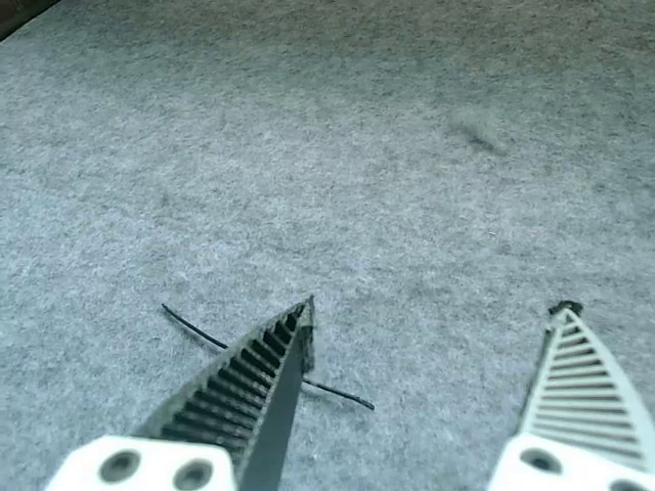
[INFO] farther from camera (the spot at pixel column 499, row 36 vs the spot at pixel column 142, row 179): The spot at pixel column 499, row 36
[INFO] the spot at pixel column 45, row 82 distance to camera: 14.0 inches
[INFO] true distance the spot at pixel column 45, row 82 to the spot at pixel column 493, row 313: 14.3 inches
